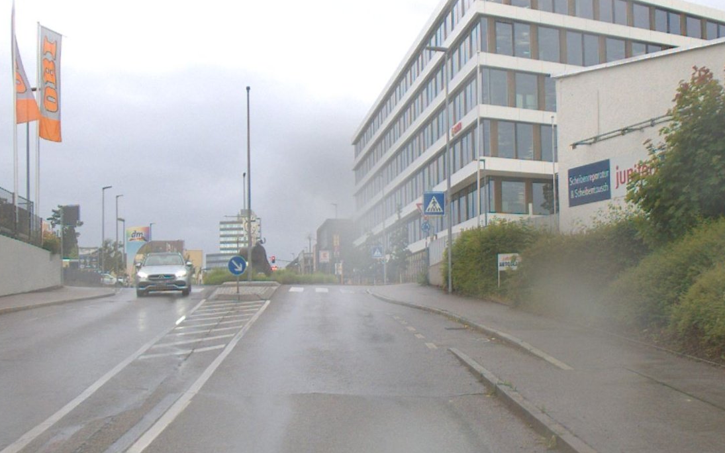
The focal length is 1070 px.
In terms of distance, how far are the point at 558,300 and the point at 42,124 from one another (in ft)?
89.7

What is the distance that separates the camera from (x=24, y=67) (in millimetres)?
40452

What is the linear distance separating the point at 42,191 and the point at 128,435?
116 ft

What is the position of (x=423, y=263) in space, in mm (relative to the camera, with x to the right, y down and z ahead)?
(2079, 1195, 36678)

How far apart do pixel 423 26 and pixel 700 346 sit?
24.2 m

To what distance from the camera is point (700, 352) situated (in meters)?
13.4

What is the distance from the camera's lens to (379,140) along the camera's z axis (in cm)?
3685

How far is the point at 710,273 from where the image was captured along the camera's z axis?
14.5m

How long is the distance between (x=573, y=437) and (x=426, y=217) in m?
36.6

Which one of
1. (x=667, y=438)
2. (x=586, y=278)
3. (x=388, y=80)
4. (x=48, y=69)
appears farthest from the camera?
(x=48, y=69)

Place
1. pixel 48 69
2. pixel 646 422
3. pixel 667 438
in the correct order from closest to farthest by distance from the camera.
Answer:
pixel 667 438, pixel 646 422, pixel 48 69

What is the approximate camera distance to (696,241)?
54.5 feet

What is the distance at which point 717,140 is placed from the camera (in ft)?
58.9

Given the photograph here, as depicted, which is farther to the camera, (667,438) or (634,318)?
(634,318)

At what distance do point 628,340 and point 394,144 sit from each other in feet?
71.2

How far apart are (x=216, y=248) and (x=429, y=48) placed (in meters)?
9.89

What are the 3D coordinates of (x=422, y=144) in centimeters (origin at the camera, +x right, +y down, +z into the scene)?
(203, -269, 3677)

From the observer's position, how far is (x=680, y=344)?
1429cm

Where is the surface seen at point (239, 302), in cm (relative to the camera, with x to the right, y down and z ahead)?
(-369, 218, 3199)

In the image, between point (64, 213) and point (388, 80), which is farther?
point (64, 213)

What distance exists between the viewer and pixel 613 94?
27994 millimetres

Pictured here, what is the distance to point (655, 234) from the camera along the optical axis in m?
18.4

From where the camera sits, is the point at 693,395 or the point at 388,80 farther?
the point at 388,80
